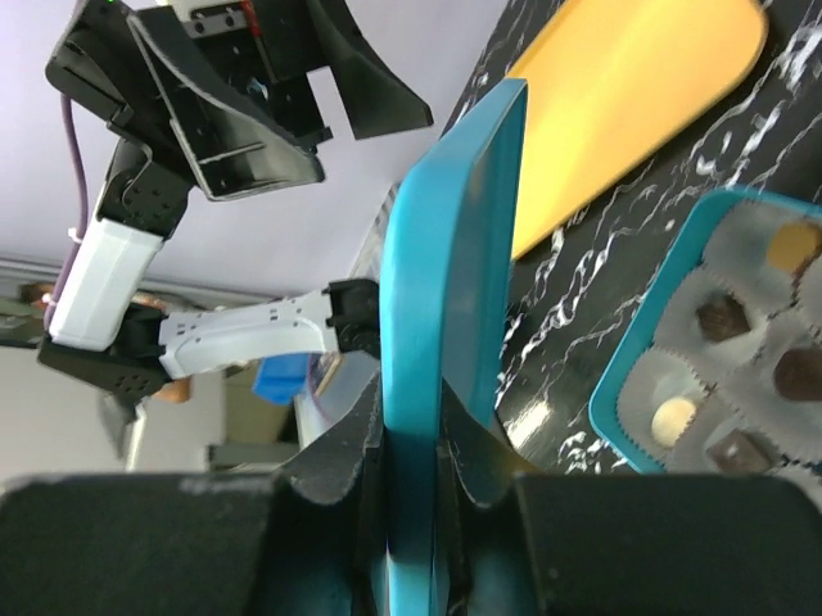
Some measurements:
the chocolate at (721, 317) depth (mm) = 333
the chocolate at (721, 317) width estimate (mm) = 30
